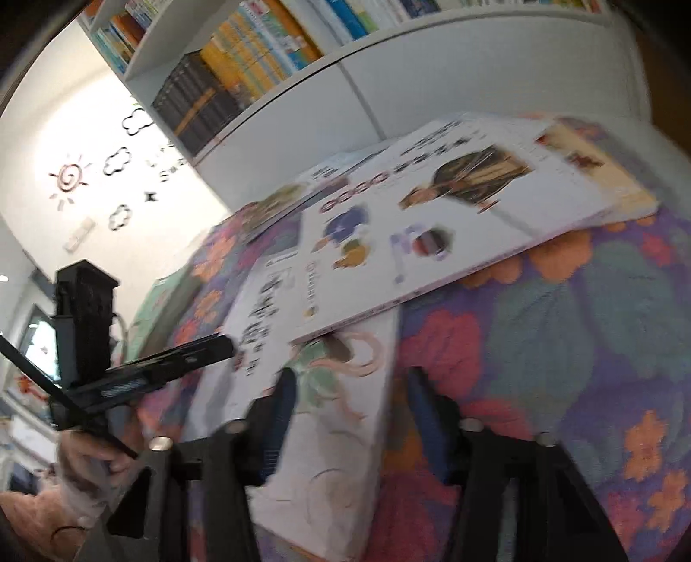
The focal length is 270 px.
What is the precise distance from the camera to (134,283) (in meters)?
1.239

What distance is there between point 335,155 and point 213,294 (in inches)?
13.18

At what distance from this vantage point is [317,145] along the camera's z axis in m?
0.453

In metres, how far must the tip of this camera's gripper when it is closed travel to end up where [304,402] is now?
0.032

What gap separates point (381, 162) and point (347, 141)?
0.227 m

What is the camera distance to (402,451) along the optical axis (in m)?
0.101

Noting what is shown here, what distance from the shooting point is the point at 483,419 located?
93 millimetres

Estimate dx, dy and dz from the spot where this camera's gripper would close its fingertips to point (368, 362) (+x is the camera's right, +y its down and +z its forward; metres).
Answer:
(0.009, -0.007, 0.006)

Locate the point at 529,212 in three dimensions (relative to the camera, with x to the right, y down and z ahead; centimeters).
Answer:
(10.5, -5.4, 12.2)

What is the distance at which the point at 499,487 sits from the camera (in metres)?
0.048

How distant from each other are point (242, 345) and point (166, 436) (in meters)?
0.124

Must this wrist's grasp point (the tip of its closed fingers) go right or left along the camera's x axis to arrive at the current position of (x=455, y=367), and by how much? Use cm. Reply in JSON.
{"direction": "right", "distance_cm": 4.8}

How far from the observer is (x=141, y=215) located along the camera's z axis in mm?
1250

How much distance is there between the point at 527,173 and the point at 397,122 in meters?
0.324

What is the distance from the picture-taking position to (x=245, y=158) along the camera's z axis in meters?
0.515

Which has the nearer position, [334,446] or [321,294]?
[334,446]

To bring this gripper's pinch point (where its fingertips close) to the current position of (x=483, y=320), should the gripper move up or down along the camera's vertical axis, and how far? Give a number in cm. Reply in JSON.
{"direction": "up", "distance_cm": 3.0}

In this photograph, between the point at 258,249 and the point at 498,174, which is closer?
the point at 498,174

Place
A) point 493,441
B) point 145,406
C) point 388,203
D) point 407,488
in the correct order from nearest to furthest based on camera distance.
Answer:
1. point 493,441
2. point 407,488
3. point 388,203
4. point 145,406

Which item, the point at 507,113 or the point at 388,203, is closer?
the point at 388,203

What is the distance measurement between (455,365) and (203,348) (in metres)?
0.172

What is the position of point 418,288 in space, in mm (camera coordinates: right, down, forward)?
(36, -9, 136)

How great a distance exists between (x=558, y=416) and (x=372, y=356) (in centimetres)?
9.6

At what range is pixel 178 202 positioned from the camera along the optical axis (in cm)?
146.7

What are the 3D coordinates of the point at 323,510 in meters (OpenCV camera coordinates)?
(-0.011, 0.093, 0.095)

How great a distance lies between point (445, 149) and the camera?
0.204m

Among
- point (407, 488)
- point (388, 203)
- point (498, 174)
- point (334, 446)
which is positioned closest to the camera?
point (407, 488)
